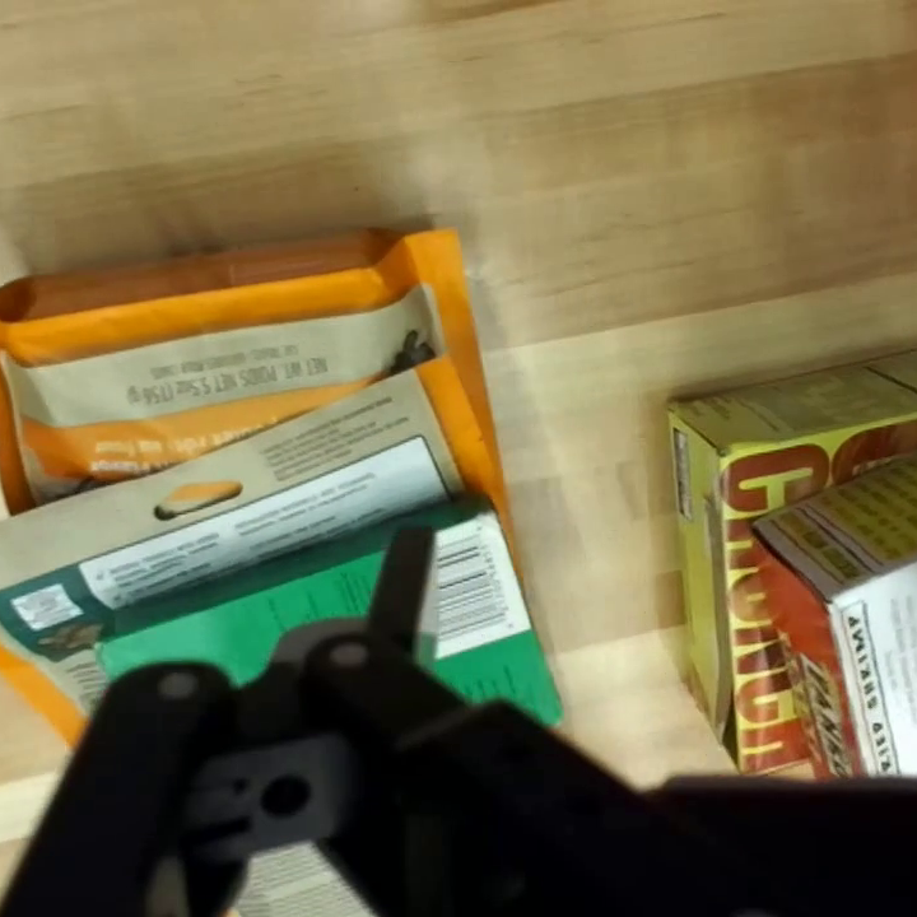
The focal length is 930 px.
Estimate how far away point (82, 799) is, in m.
0.088
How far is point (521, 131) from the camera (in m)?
0.314
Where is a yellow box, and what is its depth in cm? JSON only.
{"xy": [786, 437], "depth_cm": 31.7}
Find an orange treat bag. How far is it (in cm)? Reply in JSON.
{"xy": [135, 364], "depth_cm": 26.3}
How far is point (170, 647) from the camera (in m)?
0.288
